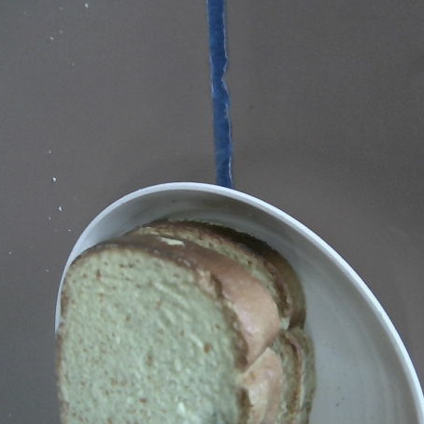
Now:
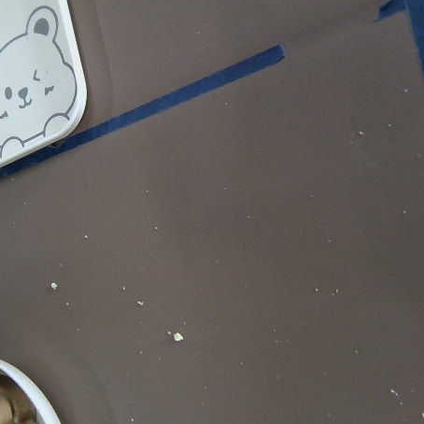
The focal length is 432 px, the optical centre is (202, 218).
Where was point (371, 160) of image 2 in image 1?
out of view
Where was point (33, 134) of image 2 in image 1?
out of view
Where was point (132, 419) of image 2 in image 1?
out of view
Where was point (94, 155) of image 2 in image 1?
out of view
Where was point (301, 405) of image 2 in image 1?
out of view
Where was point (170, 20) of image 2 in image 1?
out of view
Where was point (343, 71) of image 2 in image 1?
out of view
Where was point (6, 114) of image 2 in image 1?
out of view
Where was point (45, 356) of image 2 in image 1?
[360, 210]
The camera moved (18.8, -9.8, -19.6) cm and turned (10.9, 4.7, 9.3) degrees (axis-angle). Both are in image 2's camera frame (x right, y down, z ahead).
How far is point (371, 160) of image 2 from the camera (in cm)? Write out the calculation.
Same point in image 1: out of view, so can't triangulate
Estimated depth ≈ 23.9 cm
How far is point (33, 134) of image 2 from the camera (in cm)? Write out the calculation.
Same point in image 1: out of view, so can't triangulate
Estimated depth ≈ 36.0 cm
